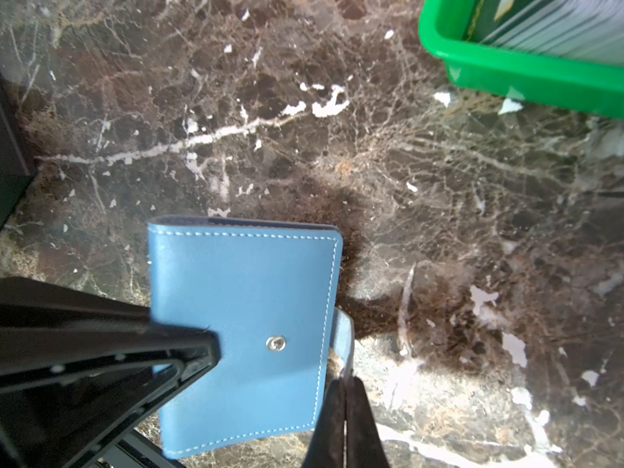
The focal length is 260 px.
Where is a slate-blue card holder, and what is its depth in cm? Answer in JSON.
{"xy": [245, 278], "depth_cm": 11.0}
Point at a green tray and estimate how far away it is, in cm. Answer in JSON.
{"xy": [612, 91], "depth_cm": 7.2}
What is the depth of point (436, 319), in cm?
12.8
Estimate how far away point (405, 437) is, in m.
0.136
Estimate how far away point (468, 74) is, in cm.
10.0
